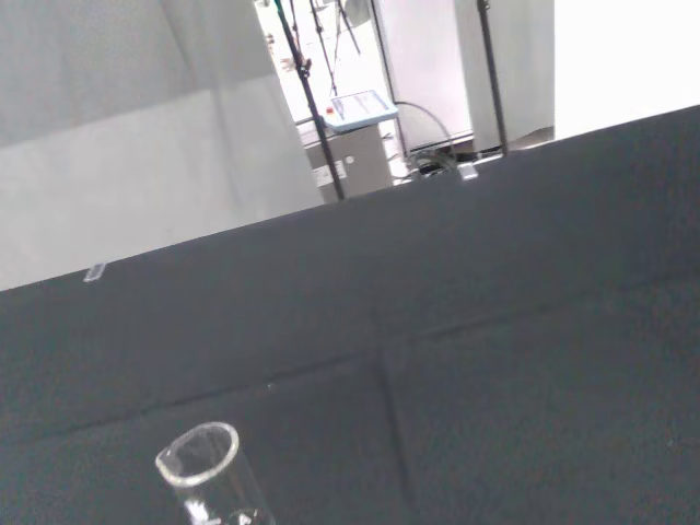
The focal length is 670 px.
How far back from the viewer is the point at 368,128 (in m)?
2.175

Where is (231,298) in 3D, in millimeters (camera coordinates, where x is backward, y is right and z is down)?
(-731, -133, 38)

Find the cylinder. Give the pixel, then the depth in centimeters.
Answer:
(198,455), 24.0 centimeters

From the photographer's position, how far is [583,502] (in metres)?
0.408

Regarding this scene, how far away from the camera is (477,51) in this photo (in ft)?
6.988

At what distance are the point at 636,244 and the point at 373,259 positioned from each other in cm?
26.1

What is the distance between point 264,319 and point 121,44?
48.84 inches

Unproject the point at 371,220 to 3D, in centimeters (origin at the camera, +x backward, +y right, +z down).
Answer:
(-80.8, 2.2, -5.3)

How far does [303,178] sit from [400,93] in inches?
28.59

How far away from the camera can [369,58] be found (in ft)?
8.445

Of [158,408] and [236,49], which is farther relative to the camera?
[236,49]

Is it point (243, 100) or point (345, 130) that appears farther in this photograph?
point (345, 130)

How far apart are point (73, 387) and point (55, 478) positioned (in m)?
0.125

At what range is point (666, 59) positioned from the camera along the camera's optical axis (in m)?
1.113

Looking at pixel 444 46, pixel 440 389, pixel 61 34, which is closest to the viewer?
pixel 440 389

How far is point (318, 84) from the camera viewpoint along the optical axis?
2.656 meters

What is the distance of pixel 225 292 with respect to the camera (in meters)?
0.744

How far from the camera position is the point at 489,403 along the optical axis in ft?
1.636
